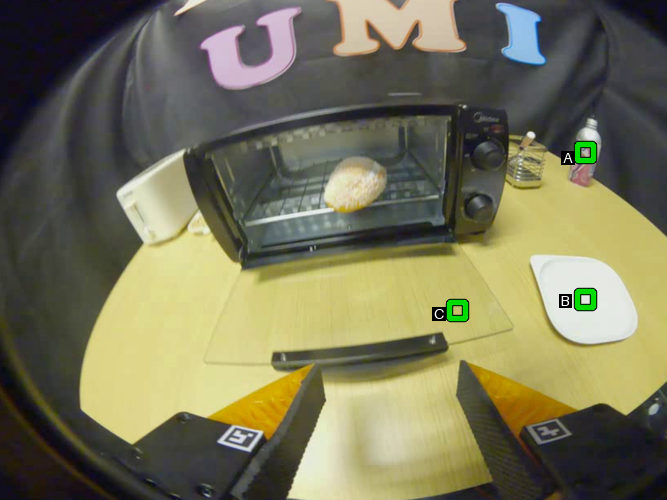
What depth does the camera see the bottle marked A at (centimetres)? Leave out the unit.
34.4
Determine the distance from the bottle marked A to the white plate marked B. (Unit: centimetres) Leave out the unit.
43.0
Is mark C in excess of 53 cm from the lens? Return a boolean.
false
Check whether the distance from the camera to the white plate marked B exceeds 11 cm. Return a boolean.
true
